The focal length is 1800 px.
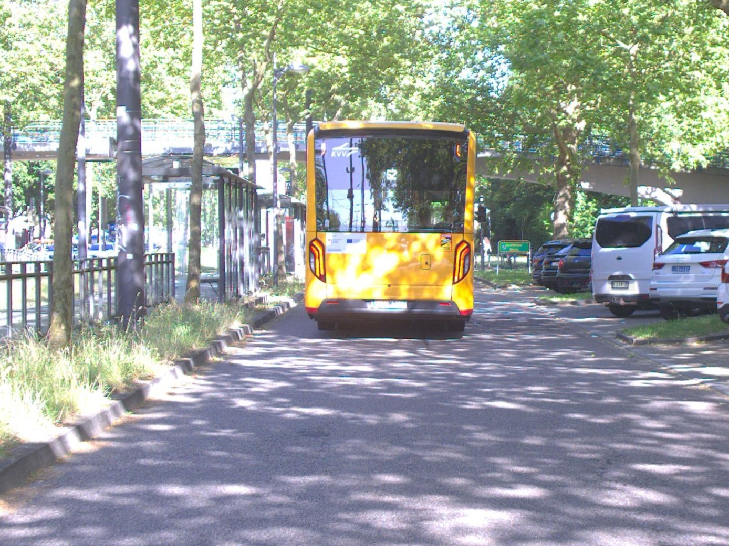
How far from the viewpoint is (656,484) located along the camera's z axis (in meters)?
10.9

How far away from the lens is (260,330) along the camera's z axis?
27548mm

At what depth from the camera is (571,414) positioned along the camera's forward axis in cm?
1530

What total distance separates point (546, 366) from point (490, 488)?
9.98 m

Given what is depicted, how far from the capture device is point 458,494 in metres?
10.5

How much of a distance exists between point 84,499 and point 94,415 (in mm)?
3383

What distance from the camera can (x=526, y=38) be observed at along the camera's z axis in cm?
4597

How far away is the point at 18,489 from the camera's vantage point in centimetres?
1052

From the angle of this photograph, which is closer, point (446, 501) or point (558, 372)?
point (446, 501)

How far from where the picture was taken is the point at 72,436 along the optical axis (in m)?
12.4

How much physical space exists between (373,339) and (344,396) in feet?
29.0

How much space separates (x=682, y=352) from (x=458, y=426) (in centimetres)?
953

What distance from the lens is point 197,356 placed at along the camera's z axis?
65.5 ft

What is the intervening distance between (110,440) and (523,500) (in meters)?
3.80

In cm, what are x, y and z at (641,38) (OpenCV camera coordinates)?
(743, -628, 4819)

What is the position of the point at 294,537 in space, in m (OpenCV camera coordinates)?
(-0.36, 1.34, 9.17)

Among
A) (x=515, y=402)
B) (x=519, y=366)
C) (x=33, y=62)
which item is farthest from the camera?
(x=33, y=62)

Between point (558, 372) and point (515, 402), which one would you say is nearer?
point (515, 402)

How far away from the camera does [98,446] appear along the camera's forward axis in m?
12.8

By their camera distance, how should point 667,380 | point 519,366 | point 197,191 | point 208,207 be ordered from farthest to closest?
point 197,191
point 208,207
point 519,366
point 667,380

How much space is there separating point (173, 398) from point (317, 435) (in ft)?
10.0

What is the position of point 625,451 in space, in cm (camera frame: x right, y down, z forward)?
(184, 126, 1269)
